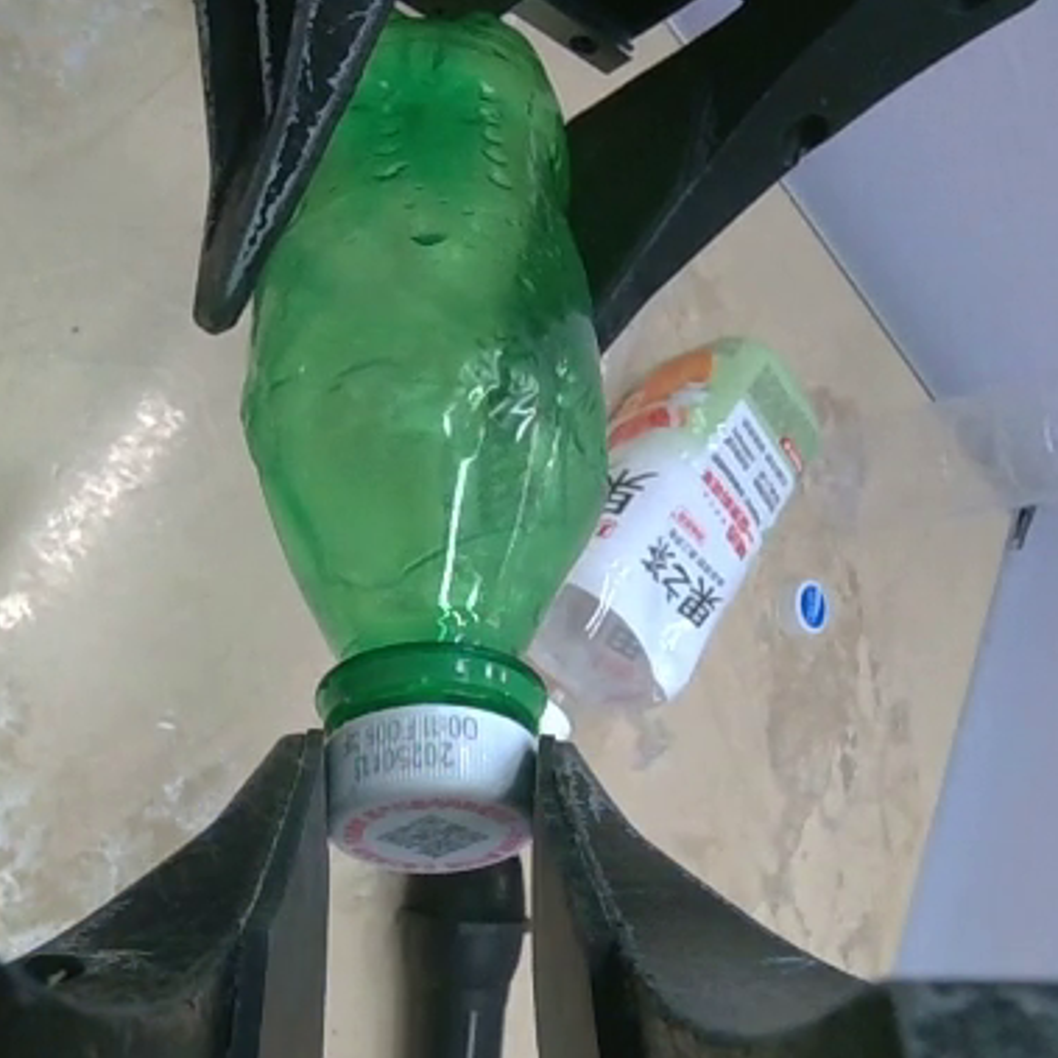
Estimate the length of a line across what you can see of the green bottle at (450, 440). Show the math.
True size ≈ 5.5 cm
Endpoints: (256, 461), (601, 425)
Size in the image = √((601 − 256)² + (461 − 425)²) = 347 px
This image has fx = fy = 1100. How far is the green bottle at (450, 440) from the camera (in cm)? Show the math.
Depth = focal length × true size / size in the image = 1100 × 5.5 / 347 = 17.4 cm
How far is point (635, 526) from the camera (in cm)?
44.5
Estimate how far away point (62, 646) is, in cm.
37.4
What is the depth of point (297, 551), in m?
0.164
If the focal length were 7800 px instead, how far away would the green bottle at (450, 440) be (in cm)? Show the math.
Depth = focal length × true size / size in the image = 7800 × 5.5 / 347 = 123.6 cm
